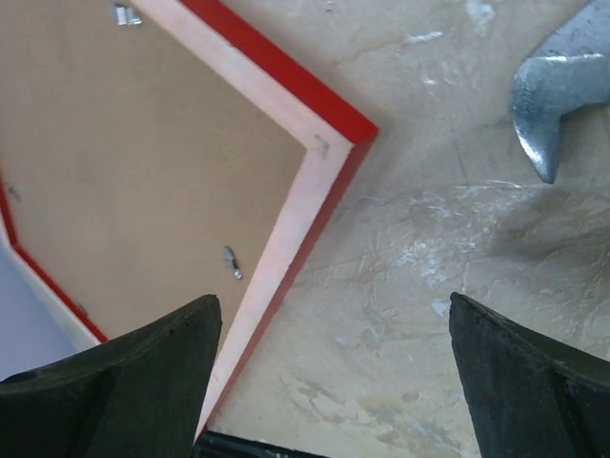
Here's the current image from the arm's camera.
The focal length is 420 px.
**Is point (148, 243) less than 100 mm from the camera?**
No

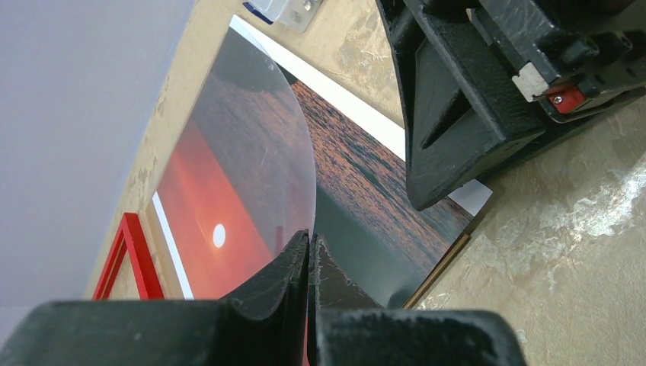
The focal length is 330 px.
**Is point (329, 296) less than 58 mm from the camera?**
No

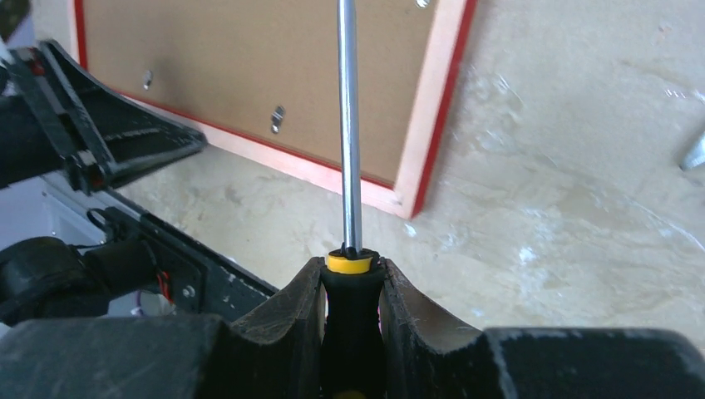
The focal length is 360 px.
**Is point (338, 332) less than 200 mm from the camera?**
Yes

